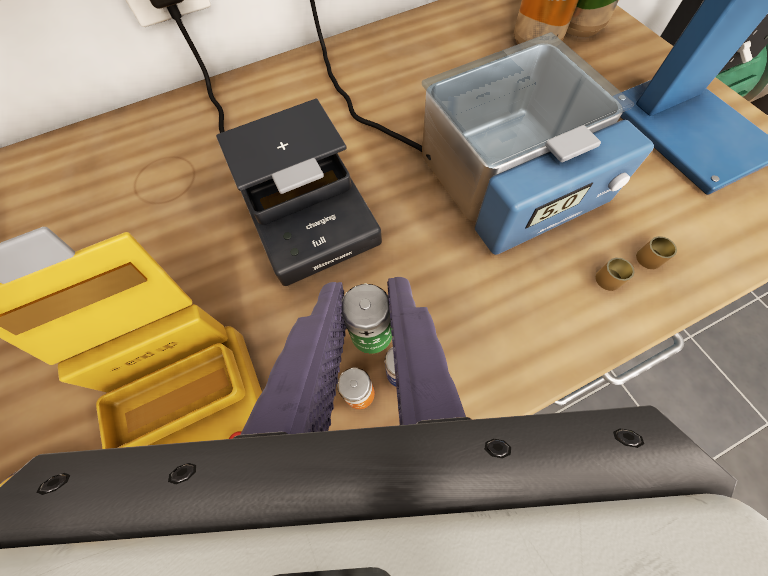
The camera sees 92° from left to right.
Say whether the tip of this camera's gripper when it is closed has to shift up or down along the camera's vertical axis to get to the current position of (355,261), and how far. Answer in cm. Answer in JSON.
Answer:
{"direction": "up", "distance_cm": 3.4}

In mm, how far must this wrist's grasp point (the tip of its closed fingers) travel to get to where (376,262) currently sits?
172

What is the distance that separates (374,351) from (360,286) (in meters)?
0.047

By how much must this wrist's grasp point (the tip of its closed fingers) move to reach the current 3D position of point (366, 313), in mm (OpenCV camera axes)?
(1, 6, -23)

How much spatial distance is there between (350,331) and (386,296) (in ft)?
0.089

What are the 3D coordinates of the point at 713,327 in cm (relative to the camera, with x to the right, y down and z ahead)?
(108.7, 13.0, 122.9)

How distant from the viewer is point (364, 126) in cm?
45.8

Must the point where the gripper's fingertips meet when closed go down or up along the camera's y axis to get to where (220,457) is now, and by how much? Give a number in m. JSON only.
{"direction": "down", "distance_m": 0.026}

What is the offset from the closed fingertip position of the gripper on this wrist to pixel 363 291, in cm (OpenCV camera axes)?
(-0.1, -0.5, -1.8)

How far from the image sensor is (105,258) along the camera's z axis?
22.0cm

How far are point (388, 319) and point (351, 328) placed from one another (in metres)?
0.019

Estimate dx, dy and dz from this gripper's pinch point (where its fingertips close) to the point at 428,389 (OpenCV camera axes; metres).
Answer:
(0.022, 0.022, -0.104)

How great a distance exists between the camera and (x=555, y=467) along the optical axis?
64 mm

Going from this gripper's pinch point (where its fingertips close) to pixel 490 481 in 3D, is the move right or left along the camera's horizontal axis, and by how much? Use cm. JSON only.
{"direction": "right", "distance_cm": 2.7}

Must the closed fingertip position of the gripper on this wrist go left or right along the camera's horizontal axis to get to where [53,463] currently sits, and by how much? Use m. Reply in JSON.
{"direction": "left", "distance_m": 0.056}

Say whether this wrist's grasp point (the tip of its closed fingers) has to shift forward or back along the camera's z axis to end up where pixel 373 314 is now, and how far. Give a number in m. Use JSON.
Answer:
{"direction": "back", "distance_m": 0.024}

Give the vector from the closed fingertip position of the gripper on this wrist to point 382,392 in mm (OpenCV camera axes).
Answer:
(8, 84, 115)

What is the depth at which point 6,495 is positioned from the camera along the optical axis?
0.067 metres

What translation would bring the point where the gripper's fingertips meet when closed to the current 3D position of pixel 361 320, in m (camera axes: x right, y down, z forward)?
(-0.002, 0.009, -0.025)

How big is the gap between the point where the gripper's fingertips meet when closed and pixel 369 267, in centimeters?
16.9
